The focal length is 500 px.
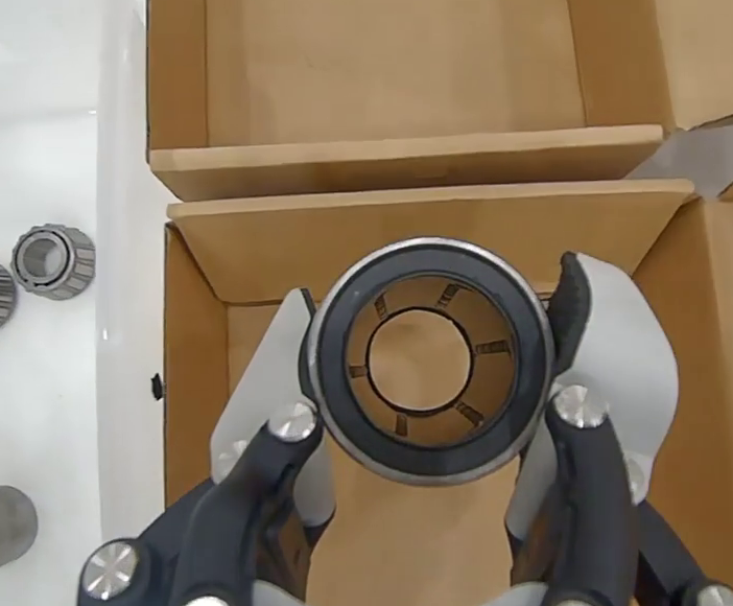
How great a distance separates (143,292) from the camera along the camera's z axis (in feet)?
0.650

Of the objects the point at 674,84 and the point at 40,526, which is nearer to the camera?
the point at 674,84

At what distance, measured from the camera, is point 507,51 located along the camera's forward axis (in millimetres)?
261

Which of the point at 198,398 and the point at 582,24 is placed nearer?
the point at 198,398

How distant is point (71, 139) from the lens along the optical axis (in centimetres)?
27.8

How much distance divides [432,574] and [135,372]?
0.164m

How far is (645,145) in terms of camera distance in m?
0.187

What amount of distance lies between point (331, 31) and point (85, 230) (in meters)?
0.169

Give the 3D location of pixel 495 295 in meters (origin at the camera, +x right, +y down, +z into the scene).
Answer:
(0.027, -0.002, 0.108)

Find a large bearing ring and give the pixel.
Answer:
(430, 462)

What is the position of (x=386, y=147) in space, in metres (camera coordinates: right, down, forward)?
(0.006, -0.060, 0.191)

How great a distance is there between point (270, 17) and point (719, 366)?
0.279 metres

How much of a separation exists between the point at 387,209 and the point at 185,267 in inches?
3.45

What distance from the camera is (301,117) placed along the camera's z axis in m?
0.267

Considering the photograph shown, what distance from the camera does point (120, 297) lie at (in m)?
0.183

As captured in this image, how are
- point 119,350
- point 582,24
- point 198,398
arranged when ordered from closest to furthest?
point 119,350 → point 198,398 → point 582,24

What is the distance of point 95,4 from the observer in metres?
0.201

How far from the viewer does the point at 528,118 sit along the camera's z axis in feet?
0.842
